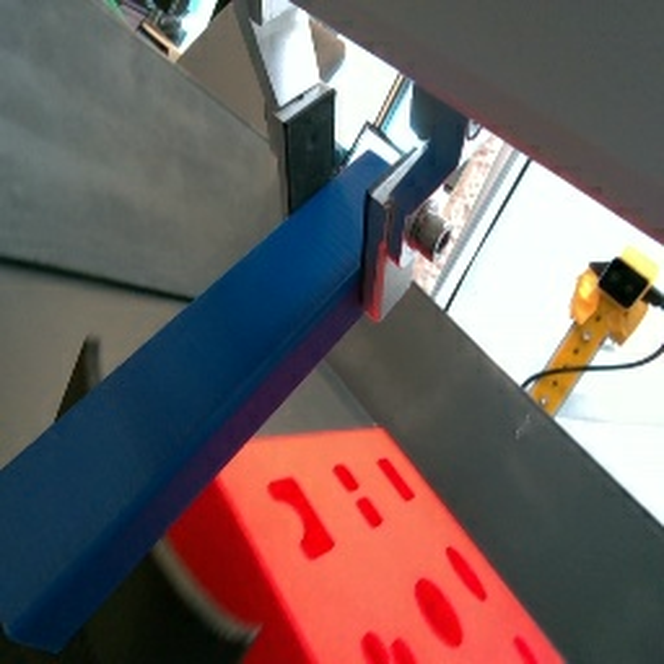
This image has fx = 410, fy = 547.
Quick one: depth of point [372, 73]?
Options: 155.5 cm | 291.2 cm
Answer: 291.2 cm
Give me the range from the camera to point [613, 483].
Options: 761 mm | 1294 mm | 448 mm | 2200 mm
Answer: 448 mm
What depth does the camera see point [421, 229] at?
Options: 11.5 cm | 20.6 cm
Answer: 11.5 cm
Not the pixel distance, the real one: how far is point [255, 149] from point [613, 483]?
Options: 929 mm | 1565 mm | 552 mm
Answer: 552 mm
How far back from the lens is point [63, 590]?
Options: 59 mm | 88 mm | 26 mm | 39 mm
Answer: 88 mm
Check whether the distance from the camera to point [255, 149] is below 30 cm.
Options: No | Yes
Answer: No
